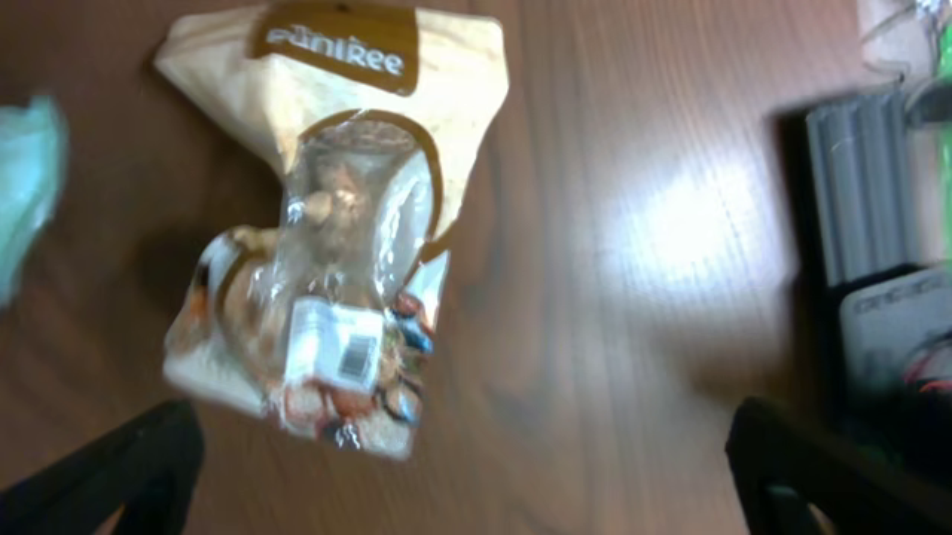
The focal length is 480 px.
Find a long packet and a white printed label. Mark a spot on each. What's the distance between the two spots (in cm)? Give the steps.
Long packet: pixel (354, 89), depth ≈ 19.5 cm
White printed label: pixel (335, 339), depth ≈ 19.8 cm
Gap in the image plane ≈ 10.2 cm
Depth gap = 19.8 - 19.5 = 0.3 cm
Distance = √(gap in the image plane² + depth gap²) = √(10.2² + 0.3²) = 10.2 cm
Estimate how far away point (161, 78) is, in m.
0.230
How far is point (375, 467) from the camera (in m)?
0.272
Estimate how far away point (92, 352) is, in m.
0.244
